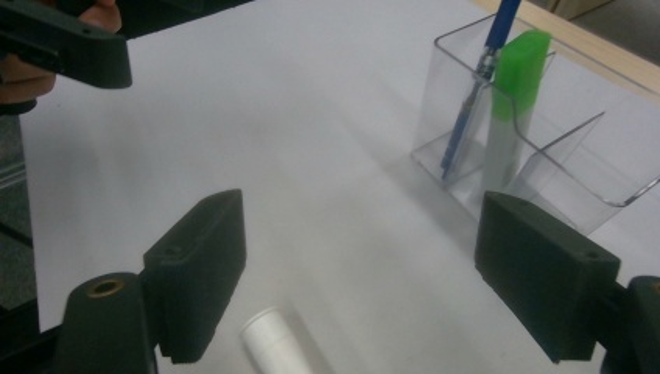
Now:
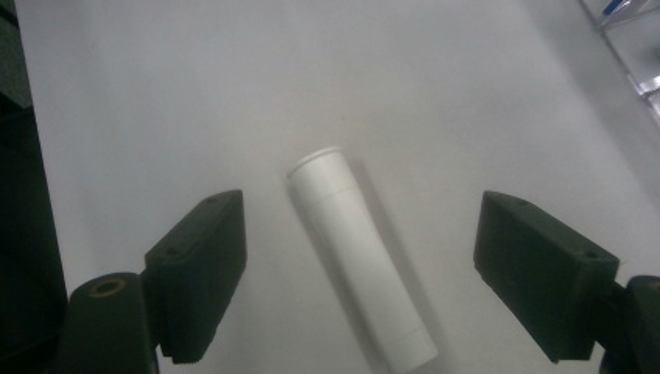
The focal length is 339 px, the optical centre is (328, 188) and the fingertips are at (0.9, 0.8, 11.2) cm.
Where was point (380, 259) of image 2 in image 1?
out of view
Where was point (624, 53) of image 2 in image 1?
[462, 199]
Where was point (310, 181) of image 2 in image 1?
[256, 336]
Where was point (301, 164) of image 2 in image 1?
[248, 324]
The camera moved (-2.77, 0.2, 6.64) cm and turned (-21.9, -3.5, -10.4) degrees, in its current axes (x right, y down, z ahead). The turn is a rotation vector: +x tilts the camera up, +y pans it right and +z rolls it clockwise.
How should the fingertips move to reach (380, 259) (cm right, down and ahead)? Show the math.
Same point in image 1: out of view, so can't triangulate
Depth by eye ≈ 12.9 cm
Right of the camera = (x - centre x) · depth / focal length = (380 - 328) · 12.9 / 339 = 2.0 cm
Down from the camera = (y - centre y) · depth / focal length = (259 - 188) · 12.9 / 339 = 2.7 cm
From the fingertips = (right, down, depth) - fingertips = (2.0, 2.7, 12.9) - (0.9, 0.8, 11.2) = (1.1, 1.9, 1.7) cm
Between the fingers? no
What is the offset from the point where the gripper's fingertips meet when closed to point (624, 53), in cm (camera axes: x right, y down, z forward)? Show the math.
Same point in image 1: (462, 199)
Lens distortion: small
Without the rotation = (462, 199) rotated by (21.9, 3.5, 10.4) degrees = (502, 93)
Disparity in x = 502 - 624 = -122 px
Pixels from centre = 502 - 328 = 174 px
Depth = (focal length · move right - pixels from centre · move ahead) / disparity = (339 · (-2.77) - 174 · 6.64) / (-122) = (-939.03 - 1155.36) / (-122) = -2094.39 / (-122) = 17.2 cm
Right of the camera ≈ 15.2 cm
Down from the camera ≈ -6.9 cm
From the fingertips = (right, down, depth) - fingertips = (15.2, -6.9, 17.2) - (0.9, 0.8, 11.2) = (14.3, -7.7, 6.0) cm
Between the fingers? no
